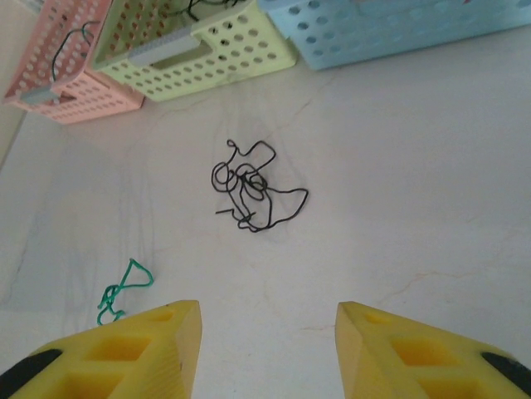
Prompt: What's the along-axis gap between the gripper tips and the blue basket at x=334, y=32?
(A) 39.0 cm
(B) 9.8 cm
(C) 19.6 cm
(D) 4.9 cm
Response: C

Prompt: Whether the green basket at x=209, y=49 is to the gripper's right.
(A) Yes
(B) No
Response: B

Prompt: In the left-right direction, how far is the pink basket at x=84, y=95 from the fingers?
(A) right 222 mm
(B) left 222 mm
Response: B

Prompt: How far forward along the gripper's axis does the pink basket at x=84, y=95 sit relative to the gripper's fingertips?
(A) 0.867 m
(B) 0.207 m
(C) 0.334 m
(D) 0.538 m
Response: C

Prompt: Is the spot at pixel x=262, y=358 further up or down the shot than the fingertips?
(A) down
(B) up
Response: A

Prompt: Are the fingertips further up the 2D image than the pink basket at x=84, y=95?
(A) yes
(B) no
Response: B

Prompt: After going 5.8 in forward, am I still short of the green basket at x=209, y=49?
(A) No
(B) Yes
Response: B

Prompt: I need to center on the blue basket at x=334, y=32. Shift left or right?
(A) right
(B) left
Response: A

